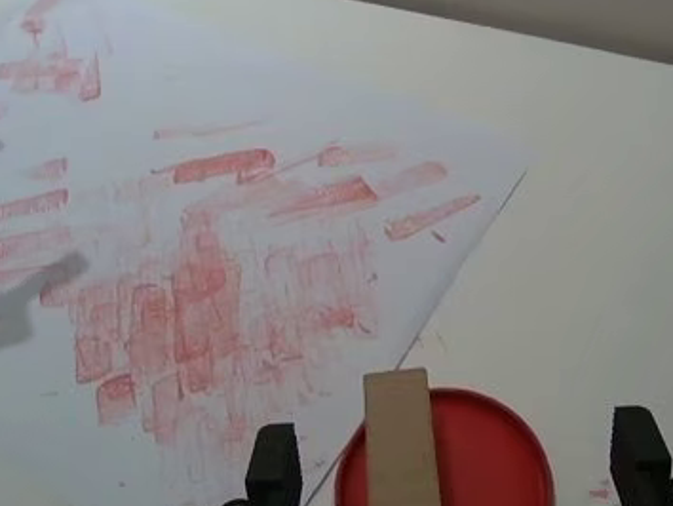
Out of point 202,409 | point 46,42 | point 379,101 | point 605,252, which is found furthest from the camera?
point 46,42

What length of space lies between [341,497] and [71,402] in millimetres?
100

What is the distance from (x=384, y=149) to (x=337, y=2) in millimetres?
107

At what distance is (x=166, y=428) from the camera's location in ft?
0.837

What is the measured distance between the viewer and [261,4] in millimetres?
391

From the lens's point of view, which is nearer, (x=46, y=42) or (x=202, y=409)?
(x=202, y=409)

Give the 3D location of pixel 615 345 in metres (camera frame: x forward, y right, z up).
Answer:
(0.258, 0.100, -0.033)

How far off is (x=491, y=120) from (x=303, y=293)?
0.386 ft

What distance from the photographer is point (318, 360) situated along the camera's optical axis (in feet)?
0.869

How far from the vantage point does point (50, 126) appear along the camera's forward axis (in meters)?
0.352

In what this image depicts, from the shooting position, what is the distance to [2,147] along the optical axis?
34.7 cm

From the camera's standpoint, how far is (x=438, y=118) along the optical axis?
331 mm

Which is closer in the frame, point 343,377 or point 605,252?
point 343,377

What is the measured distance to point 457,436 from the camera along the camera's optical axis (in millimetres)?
240

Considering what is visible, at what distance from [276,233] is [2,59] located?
0.598 feet

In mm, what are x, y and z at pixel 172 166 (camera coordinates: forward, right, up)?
(330, -69, 37)

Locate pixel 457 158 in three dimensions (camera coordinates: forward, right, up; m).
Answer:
(0.316, 0.052, 0.040)

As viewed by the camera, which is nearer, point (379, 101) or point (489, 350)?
point (489, 350)

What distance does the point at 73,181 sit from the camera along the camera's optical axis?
12.97 inches

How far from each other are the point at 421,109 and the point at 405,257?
0.082 m

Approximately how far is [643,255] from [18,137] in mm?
273

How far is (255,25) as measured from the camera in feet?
1.252

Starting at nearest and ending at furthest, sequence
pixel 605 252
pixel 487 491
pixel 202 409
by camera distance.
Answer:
pixel 487 491 → pixel 202 409 → pixel 605 252
